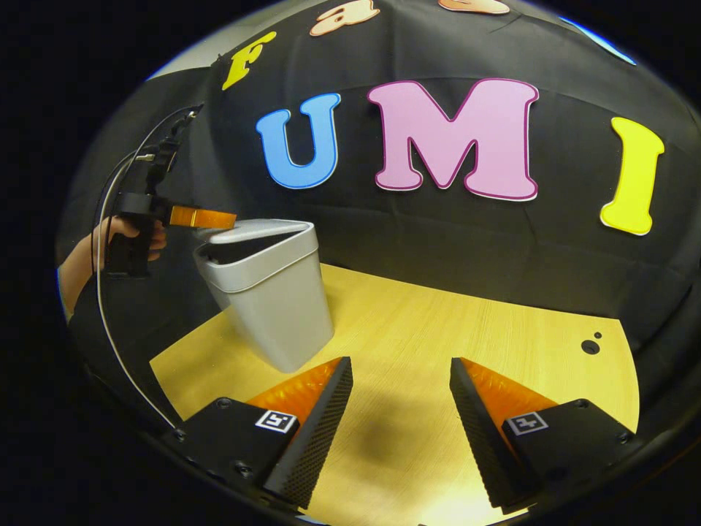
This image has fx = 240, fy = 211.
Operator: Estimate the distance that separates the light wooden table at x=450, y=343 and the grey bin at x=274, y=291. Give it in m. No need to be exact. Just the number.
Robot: 0.39
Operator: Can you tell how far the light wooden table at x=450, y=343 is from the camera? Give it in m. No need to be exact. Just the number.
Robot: 0.45
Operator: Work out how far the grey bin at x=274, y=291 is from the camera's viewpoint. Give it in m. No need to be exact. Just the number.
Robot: 0.37
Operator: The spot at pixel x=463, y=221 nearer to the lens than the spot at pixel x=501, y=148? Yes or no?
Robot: no
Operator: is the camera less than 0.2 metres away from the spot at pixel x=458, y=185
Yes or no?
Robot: no
